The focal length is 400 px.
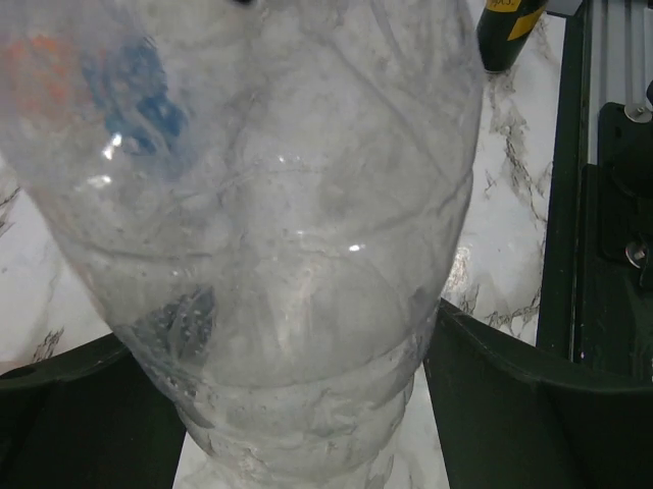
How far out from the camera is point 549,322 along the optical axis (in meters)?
0.343

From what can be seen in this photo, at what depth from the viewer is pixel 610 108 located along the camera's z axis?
444 mm

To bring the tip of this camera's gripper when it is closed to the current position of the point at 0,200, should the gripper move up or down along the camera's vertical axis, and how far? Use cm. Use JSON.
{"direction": "up", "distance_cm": 6.5}

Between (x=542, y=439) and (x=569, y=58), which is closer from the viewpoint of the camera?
(x=542, y=439)

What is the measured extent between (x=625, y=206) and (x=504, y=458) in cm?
41.1

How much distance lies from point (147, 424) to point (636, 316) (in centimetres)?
40.0

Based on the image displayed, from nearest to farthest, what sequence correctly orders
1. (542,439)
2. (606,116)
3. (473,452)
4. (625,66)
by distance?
1. (542,439)
2. (473,452)
3. (606,116)
4. (625,66)

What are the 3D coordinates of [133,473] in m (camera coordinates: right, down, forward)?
(-0.046, 0.053, 0.093)

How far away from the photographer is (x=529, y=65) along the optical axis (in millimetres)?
474

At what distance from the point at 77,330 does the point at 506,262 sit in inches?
14.72

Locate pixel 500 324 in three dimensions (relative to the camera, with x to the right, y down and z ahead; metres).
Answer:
(0.146, 0.064, 0.339)

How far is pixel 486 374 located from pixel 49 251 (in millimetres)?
388

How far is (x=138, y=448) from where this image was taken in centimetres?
9.5

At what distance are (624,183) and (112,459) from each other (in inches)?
18.45

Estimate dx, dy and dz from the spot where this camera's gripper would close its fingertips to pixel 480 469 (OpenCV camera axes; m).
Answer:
(0.040, 0.031, -0.060)

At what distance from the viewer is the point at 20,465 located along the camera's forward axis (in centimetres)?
6.3

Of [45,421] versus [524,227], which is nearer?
[45,421]

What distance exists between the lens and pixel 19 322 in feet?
1.062

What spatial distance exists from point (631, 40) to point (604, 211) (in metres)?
0.276

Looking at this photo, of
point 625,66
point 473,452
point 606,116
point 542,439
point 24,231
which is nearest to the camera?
point 542,439

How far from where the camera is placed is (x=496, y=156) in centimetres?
41.4

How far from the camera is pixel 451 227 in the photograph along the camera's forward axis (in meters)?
0.364

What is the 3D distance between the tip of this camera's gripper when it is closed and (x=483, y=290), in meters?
0.247

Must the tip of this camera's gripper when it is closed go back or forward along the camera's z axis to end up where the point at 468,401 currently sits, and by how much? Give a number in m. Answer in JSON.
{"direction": "back", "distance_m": 0.053}

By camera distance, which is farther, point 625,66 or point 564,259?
point 625,66

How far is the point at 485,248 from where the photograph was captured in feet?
1.210

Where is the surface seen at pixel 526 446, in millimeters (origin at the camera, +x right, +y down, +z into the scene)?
(34, 34, 68)
